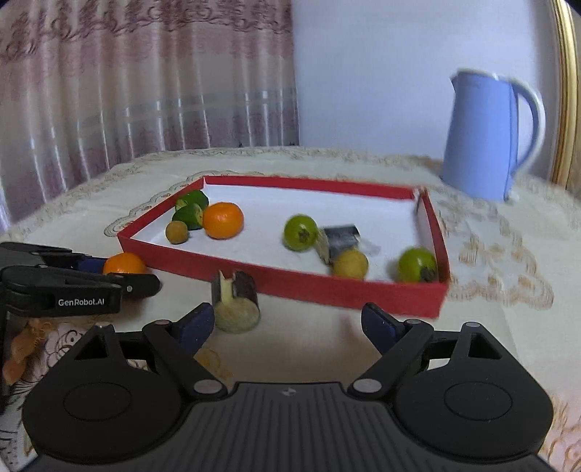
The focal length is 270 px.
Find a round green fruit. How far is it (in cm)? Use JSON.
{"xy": [301, 230], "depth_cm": 25.3}
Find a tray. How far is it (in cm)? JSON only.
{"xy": [394, 218], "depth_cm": 31.6}
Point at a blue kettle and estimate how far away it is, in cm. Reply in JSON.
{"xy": [481, 164], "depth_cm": 36.9}
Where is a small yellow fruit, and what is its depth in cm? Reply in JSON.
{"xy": [176, 231], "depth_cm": 27.9}
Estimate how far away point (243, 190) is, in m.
0.383
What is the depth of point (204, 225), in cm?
28.5
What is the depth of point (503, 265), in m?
0.228
